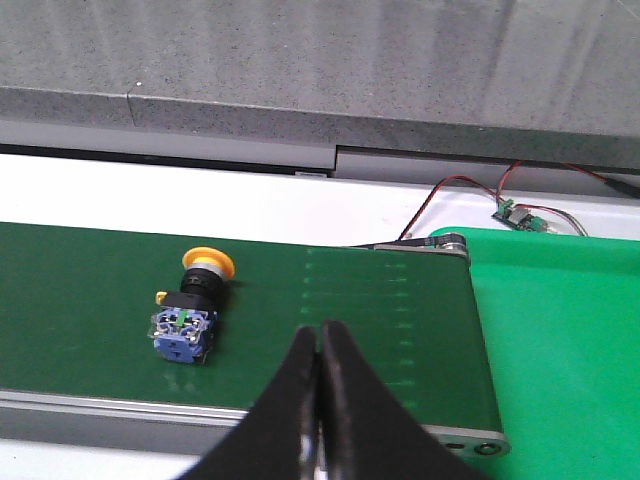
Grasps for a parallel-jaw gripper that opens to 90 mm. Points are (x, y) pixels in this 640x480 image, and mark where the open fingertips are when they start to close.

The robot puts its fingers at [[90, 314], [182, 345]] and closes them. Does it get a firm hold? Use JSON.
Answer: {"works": false, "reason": "finger_hits_object"}

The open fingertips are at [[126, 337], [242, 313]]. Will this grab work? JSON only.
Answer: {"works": true}

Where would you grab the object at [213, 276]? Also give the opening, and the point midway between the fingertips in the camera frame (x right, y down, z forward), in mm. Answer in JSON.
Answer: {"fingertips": [[146, 320], [230, 316]], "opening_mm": 56, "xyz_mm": [-88, 62, 340]}

